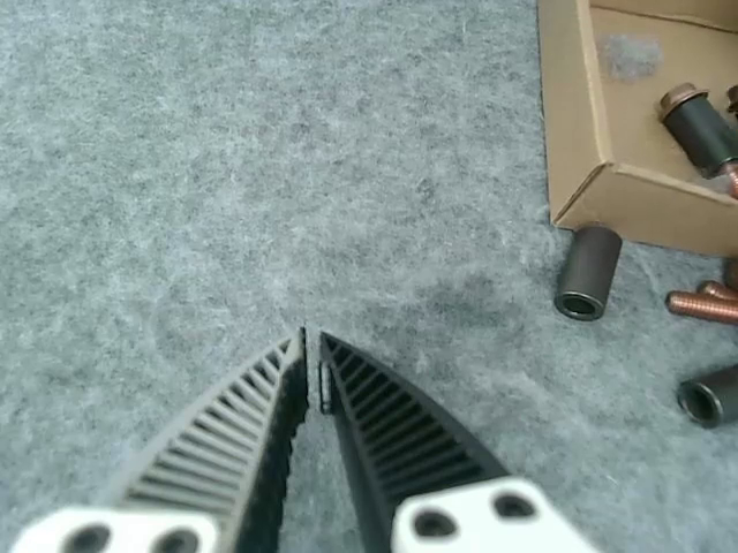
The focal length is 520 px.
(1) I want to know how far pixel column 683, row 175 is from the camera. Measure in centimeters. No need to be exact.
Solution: Around 24 cm
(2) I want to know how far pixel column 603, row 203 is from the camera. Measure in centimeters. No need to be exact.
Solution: Around 20 cm
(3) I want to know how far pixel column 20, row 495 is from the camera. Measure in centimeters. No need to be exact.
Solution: Around 15 cm
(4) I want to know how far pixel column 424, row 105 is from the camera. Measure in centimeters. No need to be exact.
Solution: Around 24 cm
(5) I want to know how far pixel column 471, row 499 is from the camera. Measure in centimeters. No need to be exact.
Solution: Around 7 cm
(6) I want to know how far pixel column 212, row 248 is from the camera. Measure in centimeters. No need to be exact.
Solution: Around 19 cm
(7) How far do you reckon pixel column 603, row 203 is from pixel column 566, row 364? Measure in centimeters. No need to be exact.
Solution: Around 6 cm
